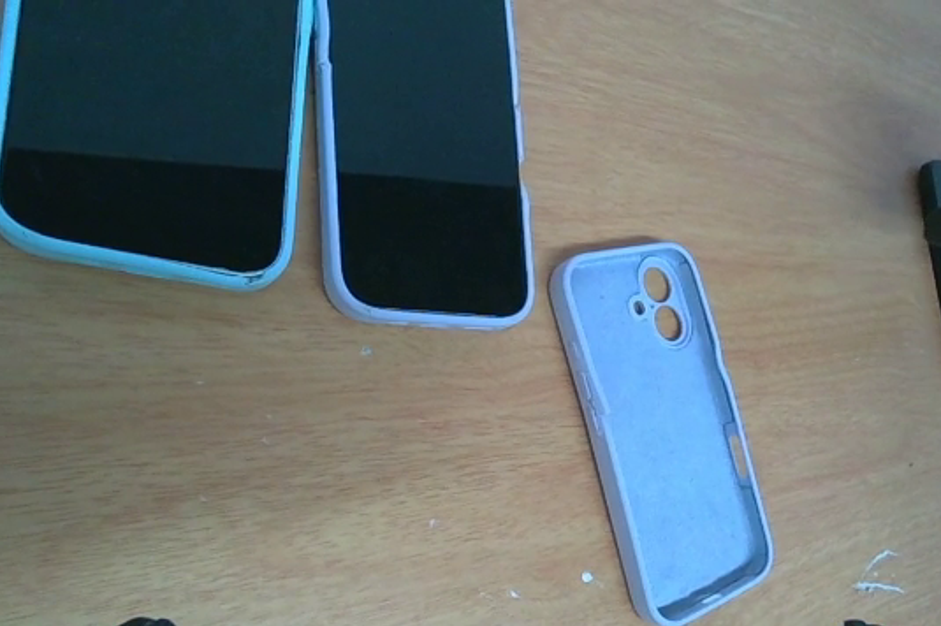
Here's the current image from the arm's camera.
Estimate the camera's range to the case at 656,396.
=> 28.9 centimeters.
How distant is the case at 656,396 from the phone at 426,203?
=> 12.5 centimeters.
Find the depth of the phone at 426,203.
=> 23.3 centimeters.
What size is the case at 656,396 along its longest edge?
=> 15.3 centimeters.
